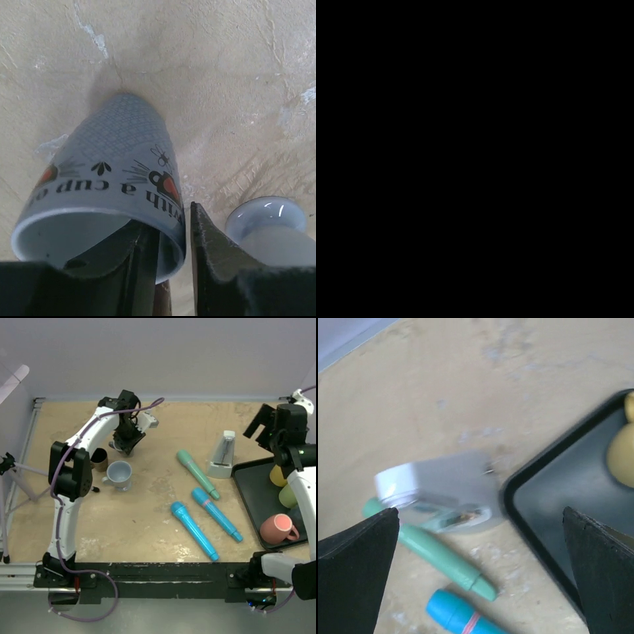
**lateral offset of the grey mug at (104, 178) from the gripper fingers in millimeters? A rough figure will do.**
Left: 23 mm

